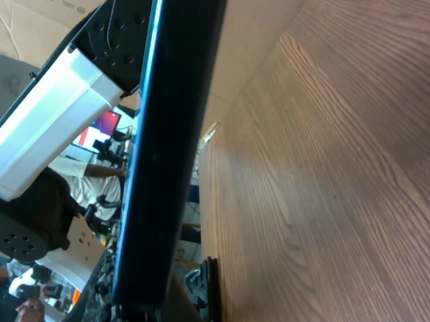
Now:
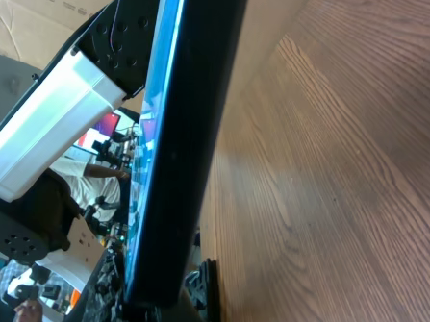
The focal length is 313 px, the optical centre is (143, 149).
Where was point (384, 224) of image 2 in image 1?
[385, 221]
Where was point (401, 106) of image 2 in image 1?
[402, 102]
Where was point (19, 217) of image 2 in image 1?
[18, 217]
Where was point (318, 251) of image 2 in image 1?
[319, 248]
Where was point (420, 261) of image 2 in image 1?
[422, 258]
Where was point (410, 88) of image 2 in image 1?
[410, 84]
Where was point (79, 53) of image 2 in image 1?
[76, 50]
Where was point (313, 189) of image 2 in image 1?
[313, 187]
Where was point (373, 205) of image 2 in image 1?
[374, 201]
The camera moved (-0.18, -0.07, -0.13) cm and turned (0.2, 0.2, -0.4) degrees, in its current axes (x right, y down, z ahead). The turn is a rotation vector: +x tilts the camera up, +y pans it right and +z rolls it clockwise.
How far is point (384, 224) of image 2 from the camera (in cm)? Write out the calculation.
Same point in image 1: (385, 221)
Lens distortion: small
With the camera's turn undone = (385, 221) rotated by (-0.2, -0.2, 0.4) degrees = (383, 224)
Shift in x = 383 - 384 = -1 px, too small to triangulate
Depth by eye ≈ 32.5 cm
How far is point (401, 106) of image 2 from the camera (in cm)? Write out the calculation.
Same point in image 1: (402, 102)
Lens distortion: small
With the camera's turn undone = (402, 102) rotated by (-0.2, -0.2, 0.4) degrees = (400, 105)
Shift in x = 400 - 401 = -1 px, too small to triangulate
Depth by eye ≈ 36.2 cm
